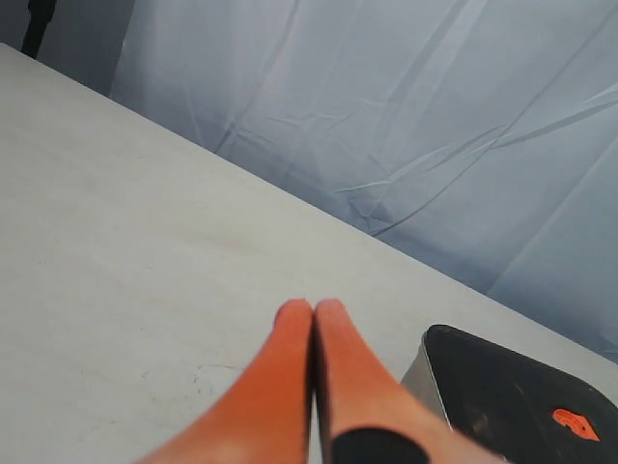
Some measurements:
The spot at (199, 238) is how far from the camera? 49 cm.
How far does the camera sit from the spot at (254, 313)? 43 cm.
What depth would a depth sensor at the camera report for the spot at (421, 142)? 71 cm.
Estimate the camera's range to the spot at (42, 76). 62 cm.
